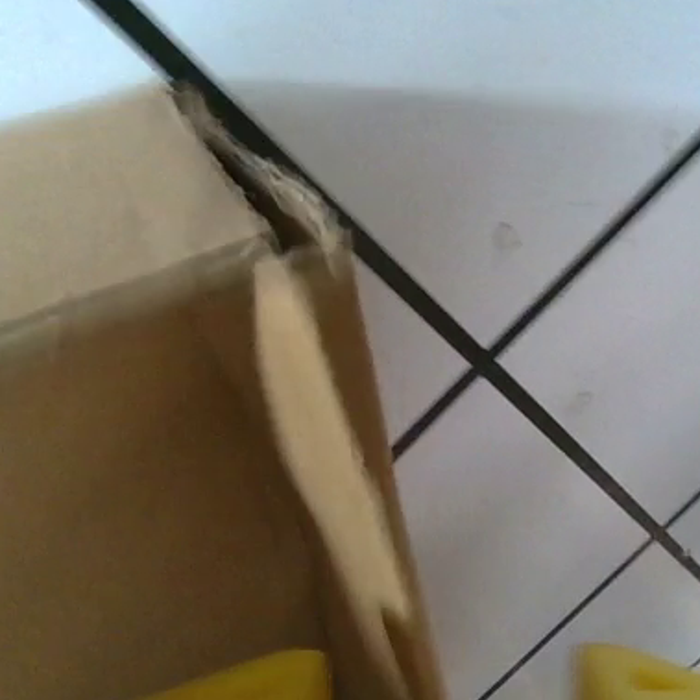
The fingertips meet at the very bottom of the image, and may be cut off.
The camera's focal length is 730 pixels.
[request] What's the lateral misalignment of the box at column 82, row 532 relative to the jaws?
[reply] left: 58 mm
[request] The box: still ahead of the fingertips after they advance 10 mm in the direction they face? Answer yes or no.
[reply] yes
